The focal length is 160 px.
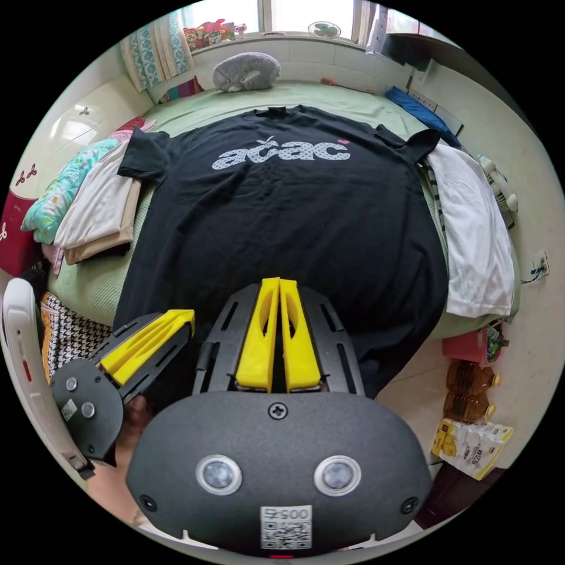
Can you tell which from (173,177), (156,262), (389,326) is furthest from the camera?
(173,177)

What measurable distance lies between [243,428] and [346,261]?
0.666ft

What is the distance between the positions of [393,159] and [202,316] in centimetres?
47.2

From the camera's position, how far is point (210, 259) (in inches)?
8.39

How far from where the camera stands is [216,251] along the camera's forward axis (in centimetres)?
21.6

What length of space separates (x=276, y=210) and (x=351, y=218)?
11.1cm

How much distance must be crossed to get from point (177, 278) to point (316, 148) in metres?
0.362

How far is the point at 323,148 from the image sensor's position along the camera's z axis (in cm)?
26.8

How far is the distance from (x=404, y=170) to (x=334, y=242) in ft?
0.847

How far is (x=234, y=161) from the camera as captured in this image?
27.2 centimetres

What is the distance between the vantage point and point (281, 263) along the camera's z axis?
8.12 inches

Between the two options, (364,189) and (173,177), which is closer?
(364,189)

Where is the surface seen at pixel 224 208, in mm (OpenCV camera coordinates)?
(-96, -128, 242)

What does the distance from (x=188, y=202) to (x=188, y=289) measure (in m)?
0.173

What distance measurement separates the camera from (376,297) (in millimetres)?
192

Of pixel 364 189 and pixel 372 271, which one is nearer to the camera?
pixel 372 271

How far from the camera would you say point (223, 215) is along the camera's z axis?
0.775 feet

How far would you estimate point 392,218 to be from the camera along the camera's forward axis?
0.693ft

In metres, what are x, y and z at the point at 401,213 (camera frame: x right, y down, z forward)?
(0.195, -0.120, 0.212)

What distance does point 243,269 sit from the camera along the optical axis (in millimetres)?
208

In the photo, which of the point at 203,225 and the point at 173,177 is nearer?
the point at 203,225

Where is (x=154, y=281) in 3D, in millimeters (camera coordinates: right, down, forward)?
(-181, -8, 189)

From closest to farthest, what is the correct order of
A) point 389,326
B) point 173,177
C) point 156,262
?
1. point 389,326
2. point 156,262
3. point 173,177
